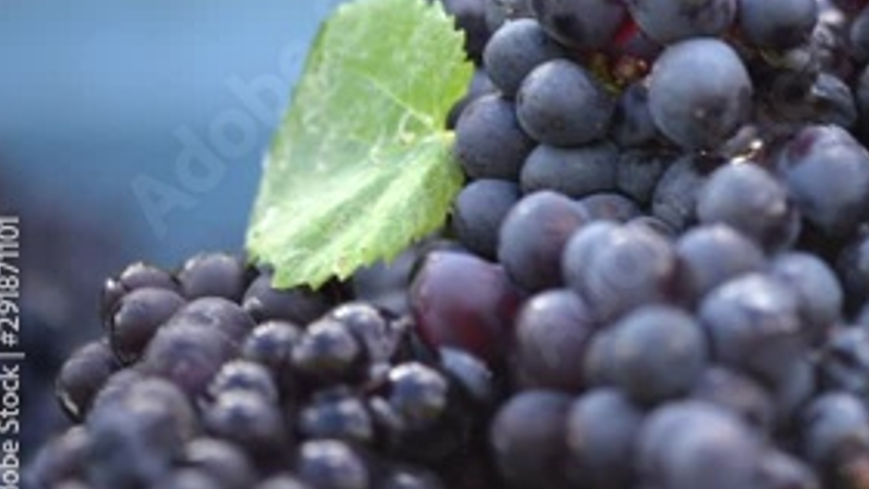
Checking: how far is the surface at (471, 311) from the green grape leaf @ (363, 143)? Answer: 0.065 metres
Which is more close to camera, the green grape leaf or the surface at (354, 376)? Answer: The surface at (354, 376)
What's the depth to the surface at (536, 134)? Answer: 0.398 metres
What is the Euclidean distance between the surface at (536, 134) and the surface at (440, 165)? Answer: 0.026 metres
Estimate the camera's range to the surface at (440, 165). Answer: 0.419 metres
